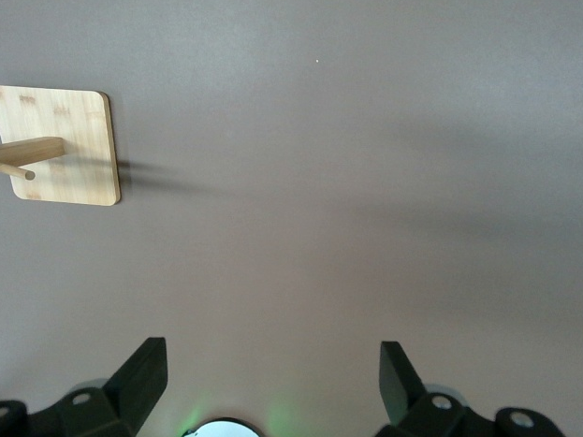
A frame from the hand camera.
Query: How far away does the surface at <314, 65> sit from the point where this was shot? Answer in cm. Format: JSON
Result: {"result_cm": 45.6}
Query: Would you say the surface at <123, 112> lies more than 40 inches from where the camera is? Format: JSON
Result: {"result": false}
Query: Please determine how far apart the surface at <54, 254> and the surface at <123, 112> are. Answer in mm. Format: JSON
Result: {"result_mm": 269}
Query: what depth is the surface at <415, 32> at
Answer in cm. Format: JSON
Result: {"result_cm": 43.3}
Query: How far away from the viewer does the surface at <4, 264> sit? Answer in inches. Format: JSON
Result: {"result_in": 23.7}
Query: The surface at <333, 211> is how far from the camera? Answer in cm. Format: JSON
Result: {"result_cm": 51.8}
